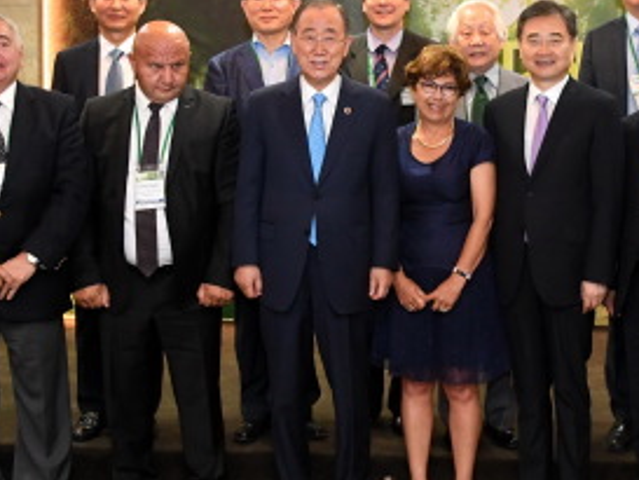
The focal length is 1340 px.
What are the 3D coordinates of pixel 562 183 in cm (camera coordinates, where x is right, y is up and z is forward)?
(73, 17, 398)

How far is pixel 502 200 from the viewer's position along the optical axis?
4.08m

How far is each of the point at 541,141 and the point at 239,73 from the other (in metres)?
1.26

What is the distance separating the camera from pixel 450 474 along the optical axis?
4.59m

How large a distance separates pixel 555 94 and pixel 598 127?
173 millimetres

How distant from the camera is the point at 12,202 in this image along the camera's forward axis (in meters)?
4.19

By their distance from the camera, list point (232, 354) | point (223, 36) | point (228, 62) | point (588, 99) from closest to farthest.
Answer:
point (588, 99)
point (228, 62)
point (232, 354)
point (223, 36)

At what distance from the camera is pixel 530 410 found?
13.7 feet

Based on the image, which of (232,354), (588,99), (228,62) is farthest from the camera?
(232,354)

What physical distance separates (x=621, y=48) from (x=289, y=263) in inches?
59.0

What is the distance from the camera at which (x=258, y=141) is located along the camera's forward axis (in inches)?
163

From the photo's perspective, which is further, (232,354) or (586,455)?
(232,354)

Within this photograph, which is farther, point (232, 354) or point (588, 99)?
point (232, 354)

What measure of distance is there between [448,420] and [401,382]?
0.74ft

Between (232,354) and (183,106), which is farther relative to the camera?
(232,354)

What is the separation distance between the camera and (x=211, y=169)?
13.9 feet

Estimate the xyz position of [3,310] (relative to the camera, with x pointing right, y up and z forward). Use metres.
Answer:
(-0.95, -0.21, 4.24)

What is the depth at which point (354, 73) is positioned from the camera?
490 centimetres

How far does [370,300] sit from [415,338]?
0.60 ft

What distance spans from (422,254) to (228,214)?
24.4 inches

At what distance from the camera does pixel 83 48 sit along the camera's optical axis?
16.2 ft

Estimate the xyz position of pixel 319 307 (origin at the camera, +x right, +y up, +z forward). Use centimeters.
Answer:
(0, -21, 415)

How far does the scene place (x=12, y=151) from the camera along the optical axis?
418 cm
